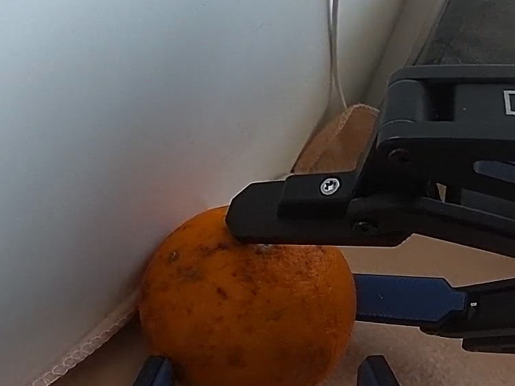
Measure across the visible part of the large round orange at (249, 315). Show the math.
Actual size: about 6.8 cm
Opposite edges: (142, 277), (344, 350)
Apparent size = sqrt((344 - 142)^2 + (350 - 277)^2) = 215 px
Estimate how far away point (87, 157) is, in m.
0.091
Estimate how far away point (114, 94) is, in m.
0.087
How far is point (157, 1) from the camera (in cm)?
7.8
